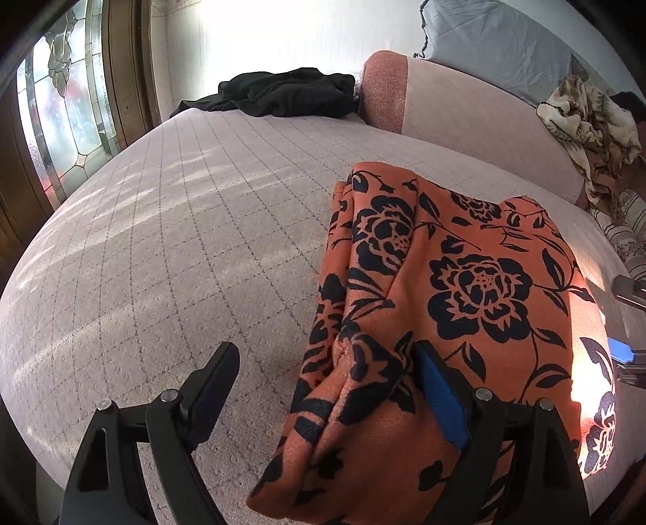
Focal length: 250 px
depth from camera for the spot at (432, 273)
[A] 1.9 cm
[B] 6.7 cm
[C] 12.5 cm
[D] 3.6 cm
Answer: C
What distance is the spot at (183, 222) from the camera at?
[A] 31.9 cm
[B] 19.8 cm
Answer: B
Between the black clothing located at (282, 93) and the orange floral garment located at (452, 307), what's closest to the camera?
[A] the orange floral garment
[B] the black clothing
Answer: A
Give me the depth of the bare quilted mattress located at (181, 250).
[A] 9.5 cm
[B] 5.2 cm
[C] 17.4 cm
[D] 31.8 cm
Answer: C
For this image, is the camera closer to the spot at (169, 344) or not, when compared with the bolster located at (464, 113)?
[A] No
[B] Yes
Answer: B
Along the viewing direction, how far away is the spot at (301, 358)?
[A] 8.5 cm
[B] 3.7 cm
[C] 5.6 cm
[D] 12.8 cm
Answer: D
